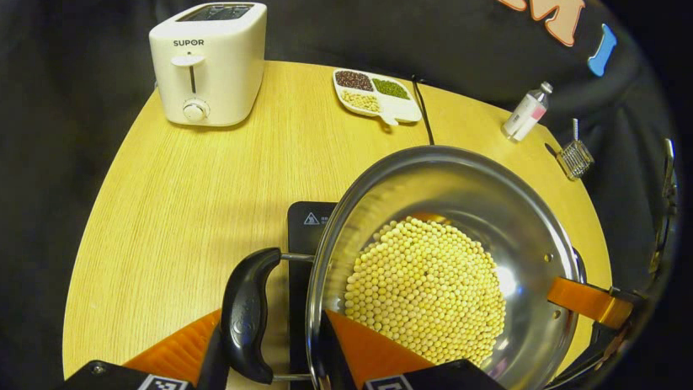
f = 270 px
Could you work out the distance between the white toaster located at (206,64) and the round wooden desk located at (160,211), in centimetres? 19.0cm
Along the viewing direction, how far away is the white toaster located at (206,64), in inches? 9.1in
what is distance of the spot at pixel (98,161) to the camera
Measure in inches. 12.3in
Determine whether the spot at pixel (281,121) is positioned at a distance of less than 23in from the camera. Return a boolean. true
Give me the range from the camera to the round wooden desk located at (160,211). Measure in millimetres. 227mm
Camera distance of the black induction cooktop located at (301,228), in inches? 8.7in
